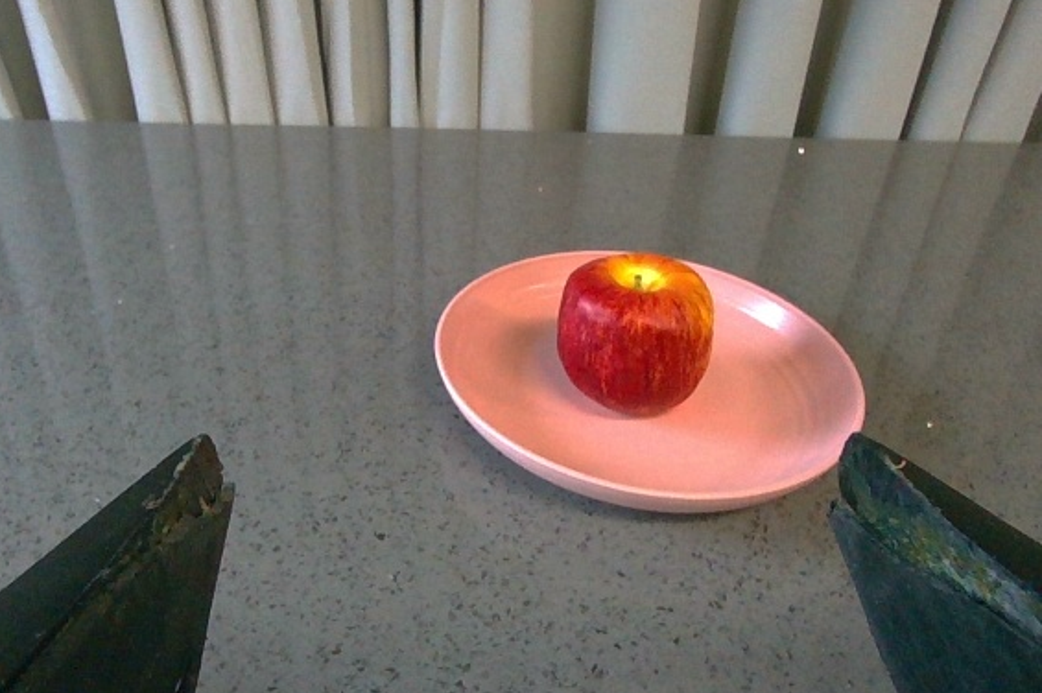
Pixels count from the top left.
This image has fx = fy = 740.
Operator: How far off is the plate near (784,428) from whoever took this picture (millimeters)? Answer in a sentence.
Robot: The plate near (784,428) is at a depth of 328 millimeters.
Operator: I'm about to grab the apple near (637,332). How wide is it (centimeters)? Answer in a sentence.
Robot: Width-wise, the apple near (637,332) comes in at 6.6 centimeters.
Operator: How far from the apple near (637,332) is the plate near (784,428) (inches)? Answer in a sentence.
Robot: The segment joining the plate near (784,428) and the apple near (637,332) has a length of 3.5 inches.
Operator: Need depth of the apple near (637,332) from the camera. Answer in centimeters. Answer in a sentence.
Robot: Along the camera's viewing axis, the apple near (637,332) is 30.2 centimeters out.
